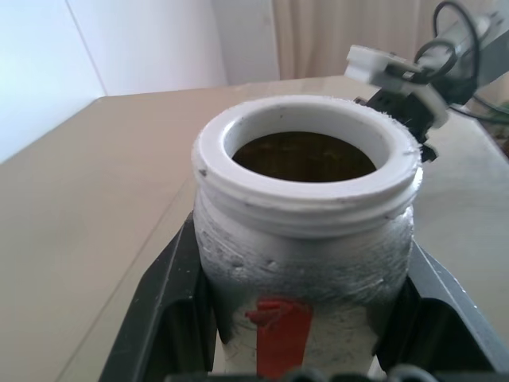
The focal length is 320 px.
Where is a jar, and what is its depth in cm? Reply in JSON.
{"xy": [306, 166], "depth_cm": 7.5}
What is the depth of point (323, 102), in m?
0.066
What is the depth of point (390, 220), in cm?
5.4
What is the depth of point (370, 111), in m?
0.064
